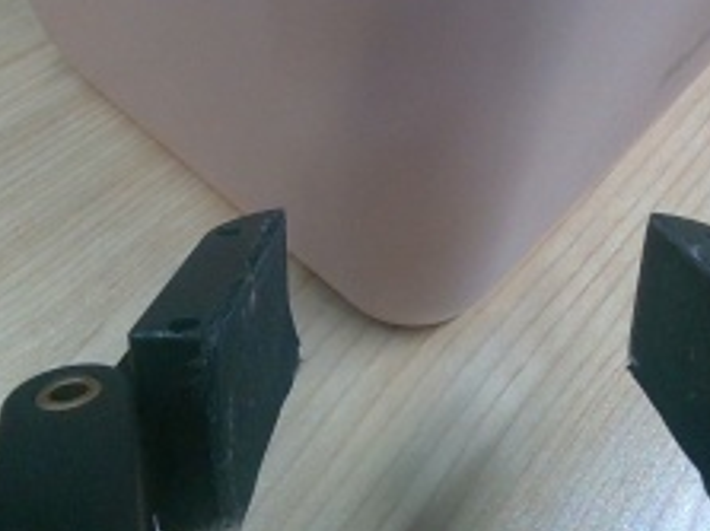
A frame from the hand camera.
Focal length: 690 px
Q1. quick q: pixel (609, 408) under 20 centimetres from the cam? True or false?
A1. True.

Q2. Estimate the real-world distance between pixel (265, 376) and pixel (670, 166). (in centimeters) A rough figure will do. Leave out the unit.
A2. 14

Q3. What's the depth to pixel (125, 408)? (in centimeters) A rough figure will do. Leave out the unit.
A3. 7

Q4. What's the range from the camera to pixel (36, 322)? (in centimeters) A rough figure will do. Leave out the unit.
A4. 16

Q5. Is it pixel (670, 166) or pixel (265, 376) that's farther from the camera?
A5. pixel (670, 166)

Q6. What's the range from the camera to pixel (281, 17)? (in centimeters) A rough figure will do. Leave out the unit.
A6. 9

